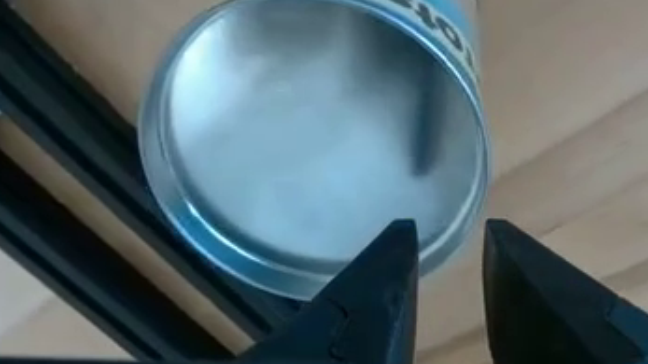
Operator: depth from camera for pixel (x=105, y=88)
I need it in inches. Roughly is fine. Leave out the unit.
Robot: 9
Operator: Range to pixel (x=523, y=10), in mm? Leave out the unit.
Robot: 185
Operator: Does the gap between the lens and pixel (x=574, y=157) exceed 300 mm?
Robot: No.
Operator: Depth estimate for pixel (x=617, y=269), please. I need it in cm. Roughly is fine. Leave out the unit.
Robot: 23
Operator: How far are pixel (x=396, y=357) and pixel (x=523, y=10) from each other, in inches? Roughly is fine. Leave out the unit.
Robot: 6
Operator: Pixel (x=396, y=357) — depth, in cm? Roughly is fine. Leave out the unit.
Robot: 7
